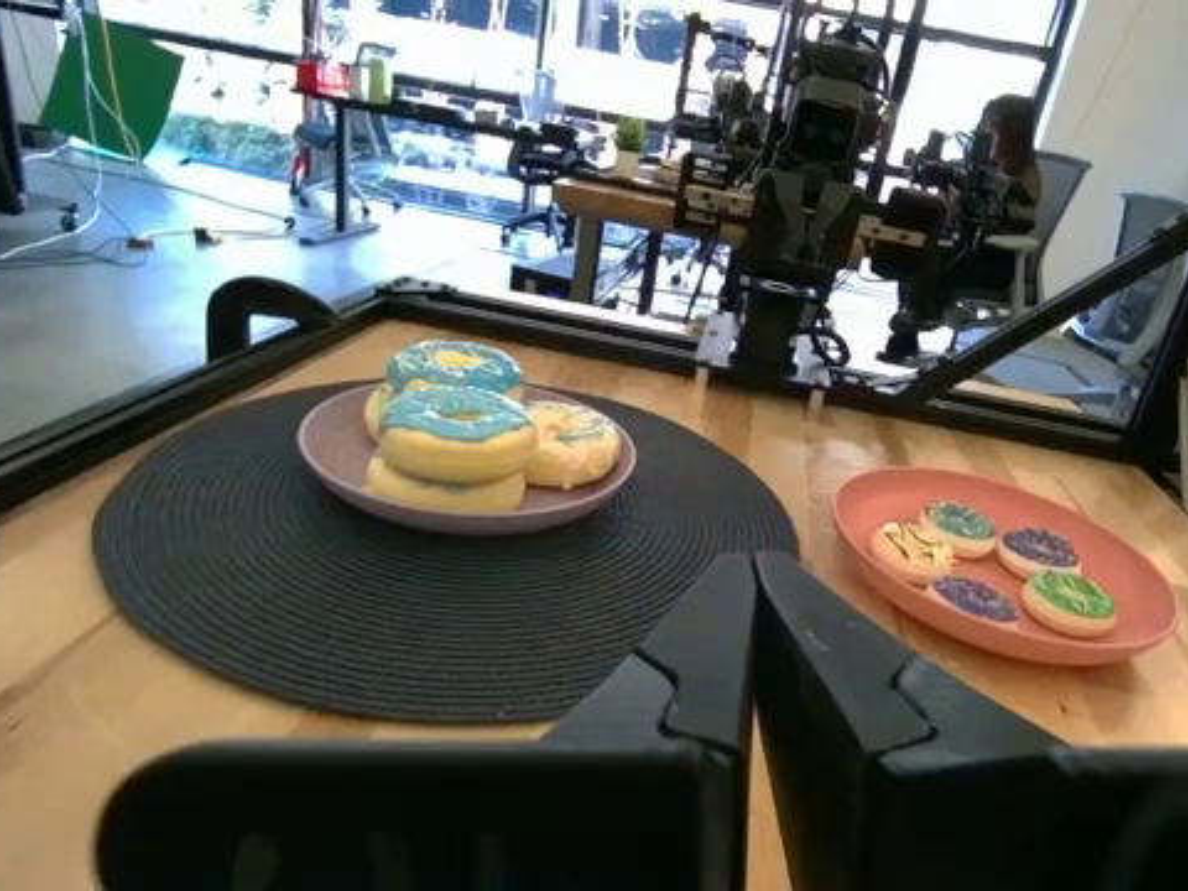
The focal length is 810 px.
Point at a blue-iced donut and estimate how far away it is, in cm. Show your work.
Location: (456, 429)
Opposite edges: (379, 435), (535, 435)
Apparent size = 535 − 379 = 156 px
True size ≈ 8.0 cm
Depth = focal length × true size ÷ apparent size = 810 × 8.0 ÷ 156 = 41.5 cm
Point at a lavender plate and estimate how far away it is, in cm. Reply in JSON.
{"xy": [335, 441], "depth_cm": 46.2}
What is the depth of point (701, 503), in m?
0.521
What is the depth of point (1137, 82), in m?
3.907
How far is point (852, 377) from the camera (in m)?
0.766
